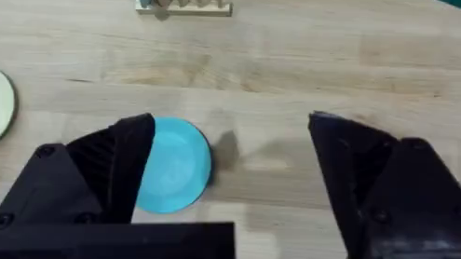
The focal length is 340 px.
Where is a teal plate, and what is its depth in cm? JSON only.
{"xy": [176, 173], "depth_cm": 41.2}
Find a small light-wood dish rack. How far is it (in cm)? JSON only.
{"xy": [179, 6], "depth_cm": 44.9}
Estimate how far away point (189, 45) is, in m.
0.452
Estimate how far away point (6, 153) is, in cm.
43.4
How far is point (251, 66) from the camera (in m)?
0.442
